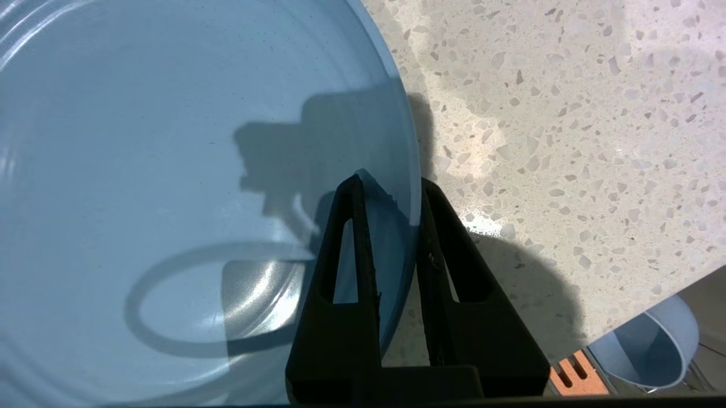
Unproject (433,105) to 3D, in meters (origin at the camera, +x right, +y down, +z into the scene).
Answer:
(0.025, -0.037, 0.130)

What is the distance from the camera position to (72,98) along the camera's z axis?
14.4 cm

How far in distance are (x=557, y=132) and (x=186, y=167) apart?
0.446 ft

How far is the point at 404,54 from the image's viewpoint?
0.130 metres

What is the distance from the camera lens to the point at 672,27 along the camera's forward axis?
11.6cm

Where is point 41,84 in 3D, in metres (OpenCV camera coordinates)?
(-0.127, -0.049, 0.144)

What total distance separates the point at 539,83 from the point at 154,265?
0.521 feet

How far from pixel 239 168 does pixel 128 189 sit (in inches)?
1.84

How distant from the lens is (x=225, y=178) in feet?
0.463

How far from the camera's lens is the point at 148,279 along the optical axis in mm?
147

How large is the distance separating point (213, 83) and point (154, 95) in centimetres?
2.4

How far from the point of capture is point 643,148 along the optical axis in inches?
4.72

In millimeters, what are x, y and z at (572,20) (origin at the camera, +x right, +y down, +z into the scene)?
(70, -63, 121)

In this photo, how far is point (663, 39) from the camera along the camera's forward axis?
117mm

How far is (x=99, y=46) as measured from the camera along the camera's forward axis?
0.141 m

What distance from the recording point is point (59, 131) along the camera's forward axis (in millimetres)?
145

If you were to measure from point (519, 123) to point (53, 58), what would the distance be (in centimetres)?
17.8

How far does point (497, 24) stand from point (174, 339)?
6.69 inches
